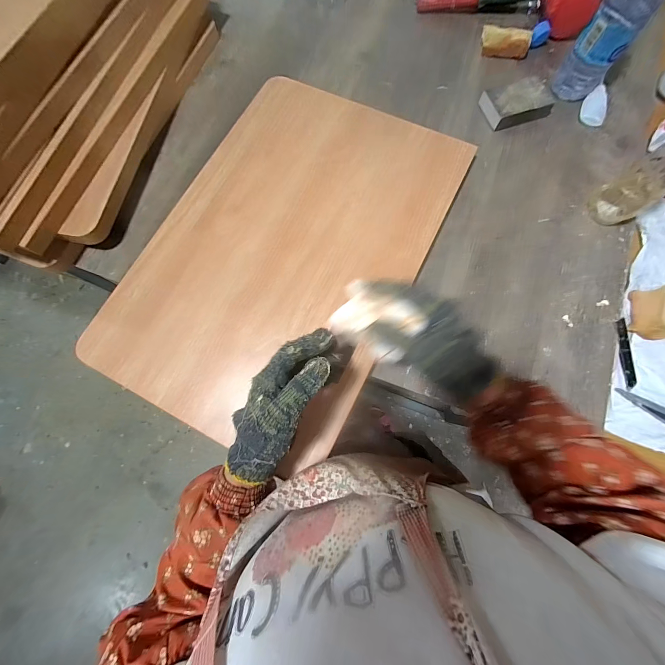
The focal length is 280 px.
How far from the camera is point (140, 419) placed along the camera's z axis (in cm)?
118.8

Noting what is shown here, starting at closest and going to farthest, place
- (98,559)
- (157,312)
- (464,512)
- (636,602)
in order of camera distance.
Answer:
(636,602), (464,512), (157,312), (98,559)

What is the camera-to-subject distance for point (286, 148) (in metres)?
0.464

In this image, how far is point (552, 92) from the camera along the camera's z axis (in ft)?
1.614

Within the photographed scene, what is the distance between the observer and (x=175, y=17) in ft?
1.519

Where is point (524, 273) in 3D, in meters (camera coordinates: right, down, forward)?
(0.293, -0.090, 0.431)

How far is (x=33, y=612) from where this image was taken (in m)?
1.032

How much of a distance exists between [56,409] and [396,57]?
1684 millimetres

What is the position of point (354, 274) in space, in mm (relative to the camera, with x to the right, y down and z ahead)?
(32, -85, 412)

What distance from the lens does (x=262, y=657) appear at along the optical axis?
161mm

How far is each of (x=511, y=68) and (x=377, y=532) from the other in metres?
0.760

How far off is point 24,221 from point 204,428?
0.368 meters

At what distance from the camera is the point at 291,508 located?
0.839 ft

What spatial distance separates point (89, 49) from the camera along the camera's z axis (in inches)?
15.51

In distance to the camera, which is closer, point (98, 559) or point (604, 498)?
point (604, 498)

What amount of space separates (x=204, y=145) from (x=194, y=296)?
293 mm

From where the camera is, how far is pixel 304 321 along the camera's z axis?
15.69 inches

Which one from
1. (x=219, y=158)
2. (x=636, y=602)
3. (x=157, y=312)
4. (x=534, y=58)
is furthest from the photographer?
(x=534, y=58)

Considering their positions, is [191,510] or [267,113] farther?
[267,113]

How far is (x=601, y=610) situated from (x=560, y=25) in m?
0.815

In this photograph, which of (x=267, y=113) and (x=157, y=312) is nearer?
(x=157, y=312)

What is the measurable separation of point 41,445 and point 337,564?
63.38 inches

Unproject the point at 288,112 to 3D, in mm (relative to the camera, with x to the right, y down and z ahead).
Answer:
(-73, -372, 476)
